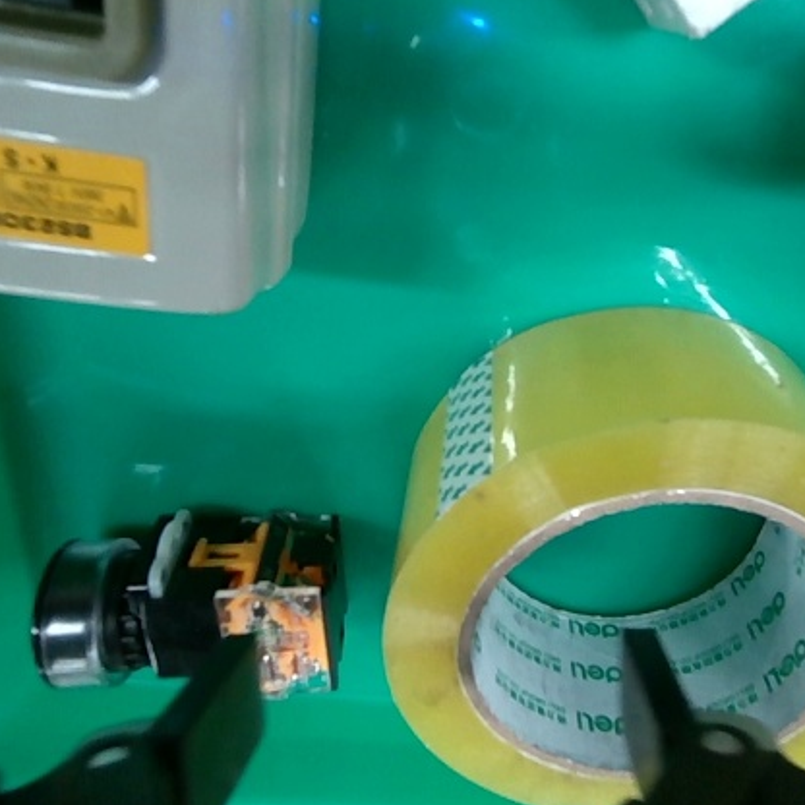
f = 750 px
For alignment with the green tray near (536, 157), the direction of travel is right.
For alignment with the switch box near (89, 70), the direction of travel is left.
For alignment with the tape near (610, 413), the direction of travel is right.
